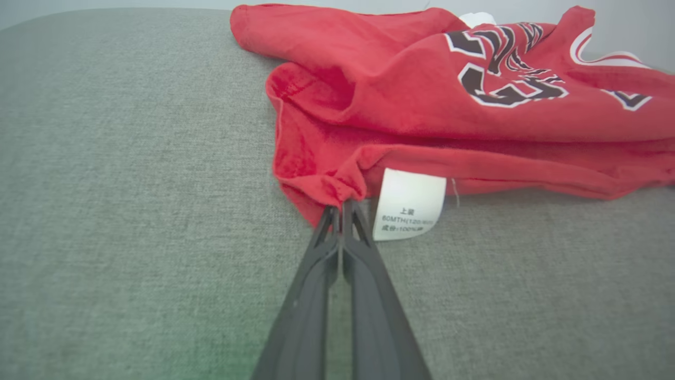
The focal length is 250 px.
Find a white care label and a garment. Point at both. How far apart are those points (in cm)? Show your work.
White care label: at (408, 202), depth ≈ 11.2 cm
Garment: at (421, 105), depth ≈ 12.9 cm
Gap across the image ≈ 5.1 cm
Depth gap = 12.9 − 11.2 = 1.7 cm
Straight-line distance = √(gap across the image² + depth gap²) = √(5.1² + 1.7²) = 5.4 cm
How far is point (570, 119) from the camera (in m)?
0.134
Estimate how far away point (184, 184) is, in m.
0.123
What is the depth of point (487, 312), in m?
0.106
